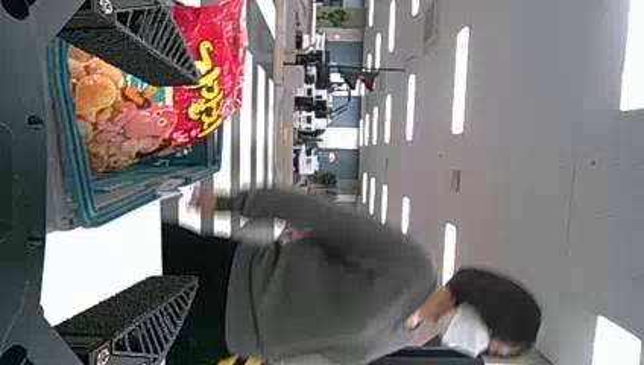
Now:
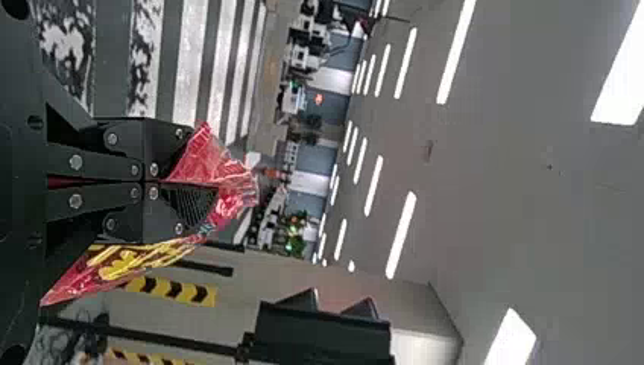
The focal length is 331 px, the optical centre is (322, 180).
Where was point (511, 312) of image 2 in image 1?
[601, 318]
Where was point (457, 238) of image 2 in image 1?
[513, 257]
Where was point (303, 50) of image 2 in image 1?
[310, 115]
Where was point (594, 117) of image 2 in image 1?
[623, 107]
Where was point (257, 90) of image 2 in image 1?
[276, 157]
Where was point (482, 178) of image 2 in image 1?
[522, 192]
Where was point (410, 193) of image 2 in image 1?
[448, 225]
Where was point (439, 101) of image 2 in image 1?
[455, 131]
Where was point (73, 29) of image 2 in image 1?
hidden
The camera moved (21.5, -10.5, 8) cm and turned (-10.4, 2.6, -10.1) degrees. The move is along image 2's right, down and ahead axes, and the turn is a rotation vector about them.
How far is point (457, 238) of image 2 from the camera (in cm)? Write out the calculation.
Same point in image 1: (513, 257)
Lens distortion: small
Without the rotation = (513, 257) rotated by (10.4, -2.6, 10.1) degrees = (477, 224)
Parallax in x = 477 - 457 = 20 px
Pixels from centre = 477 - 322 = 155 px
Depth = (focal length * move right - pixels from centre * move ahead) / parallax = (331 * 21.5 - 155 * 8) / 20 = (7116.5 - 1240) / 20 = 5876.5 / 20 = 293.8 cm
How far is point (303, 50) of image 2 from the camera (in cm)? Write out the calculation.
Same point in image 1: (310, 115)
Lens distortion: small
Without the rotation = (310, 115) rotated by (10.4, -2.6, 10.1) degrees = (312, 47)
Parallax in x = 312 - 303 = 9 px, too small to triangulate
Estimated depth ≈ 862.6 cm
